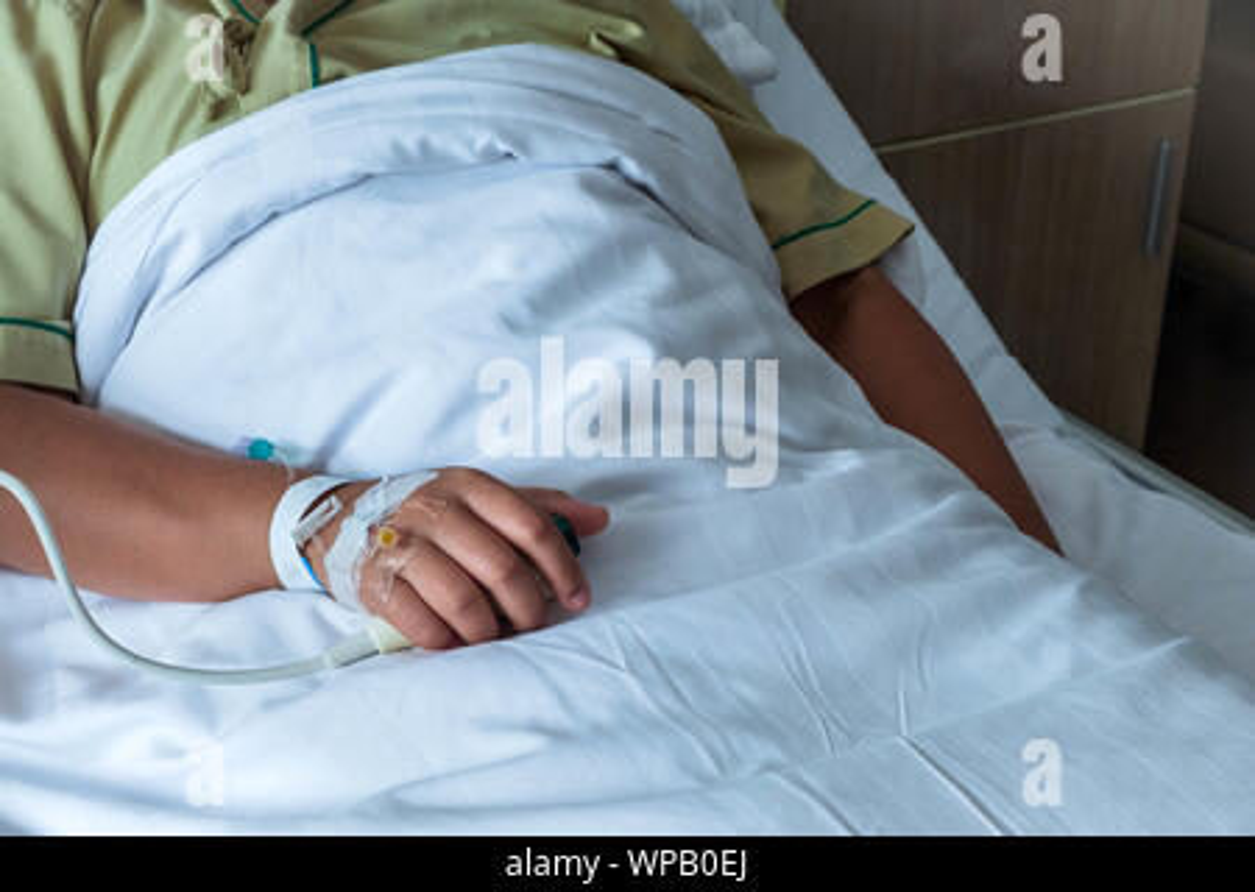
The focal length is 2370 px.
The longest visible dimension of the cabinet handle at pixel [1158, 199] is 13 centimeters.
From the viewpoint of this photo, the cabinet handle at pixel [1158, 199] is 254 centimeters away.
